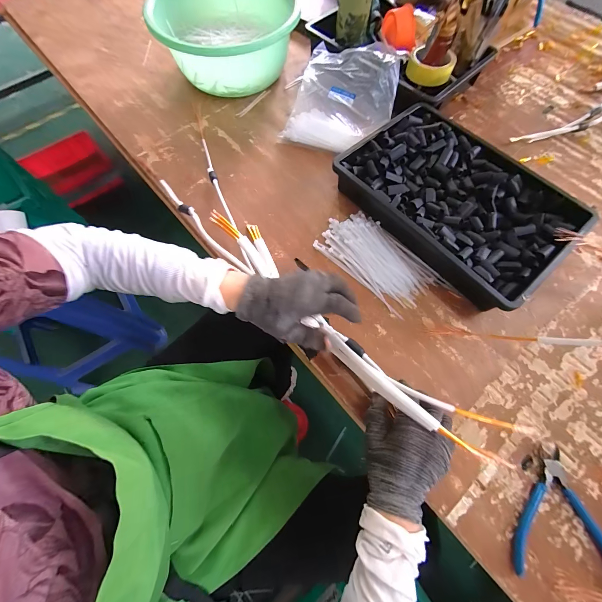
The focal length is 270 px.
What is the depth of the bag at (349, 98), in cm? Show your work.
Endpoints: (361, 46), (334, 153)
True size ≈ 23.0 cm
Apparent size = √((361 − 334)² + (153 − 46)²) = 110 px
Distance from the camera = focal length × true size / apparent size = 270 × 23.0 / 110 = 56.5 cm
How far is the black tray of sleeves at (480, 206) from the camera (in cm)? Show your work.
Endpoints: (380, 127), (551, 272)
True size ≈ 39.5 cm
Apparent size = √((551 − 380)² + (272 − 127)²) = 224 px
Distance from the camera = focal length × true size / apparent size = 270 × 39.5 / 224 = 47.6 cm
